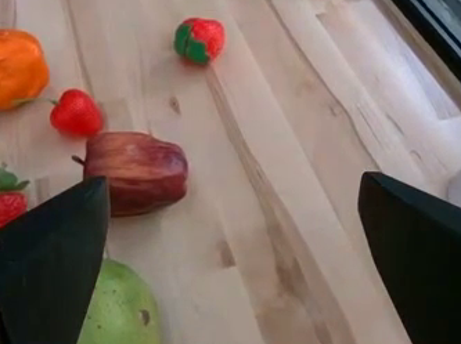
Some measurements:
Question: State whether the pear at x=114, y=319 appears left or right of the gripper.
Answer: Left for the pear at x=114, y=319.

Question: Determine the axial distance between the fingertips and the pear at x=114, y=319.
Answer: Close to 9.1 cm.

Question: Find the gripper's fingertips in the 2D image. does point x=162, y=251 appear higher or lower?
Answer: Point x=162, y=251 is lower in the 2D image.

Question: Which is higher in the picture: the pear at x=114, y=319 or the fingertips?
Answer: In the picture, the fingertips appear higher than the pear at x=114, y=319.

